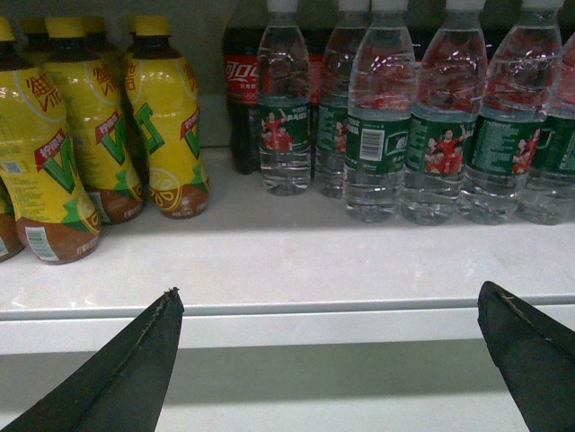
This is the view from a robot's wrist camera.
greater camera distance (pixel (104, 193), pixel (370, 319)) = pixel (104, 193)
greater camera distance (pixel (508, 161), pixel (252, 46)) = pixel (252, 46)
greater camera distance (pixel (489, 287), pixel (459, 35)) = pixel (459, 35)
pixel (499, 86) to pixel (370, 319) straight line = 25 cm
